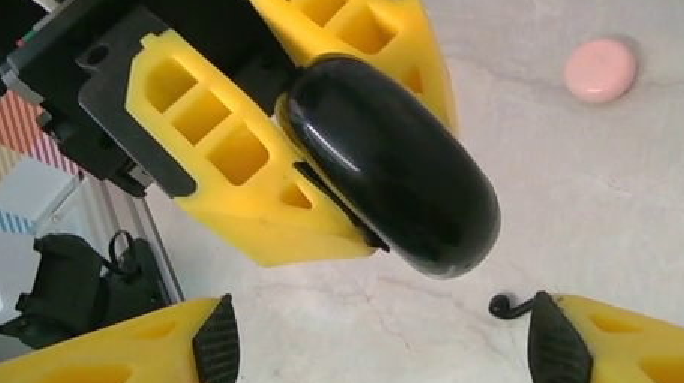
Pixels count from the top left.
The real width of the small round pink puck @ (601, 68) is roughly 49 mm.
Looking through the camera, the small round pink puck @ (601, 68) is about 416 mm away.
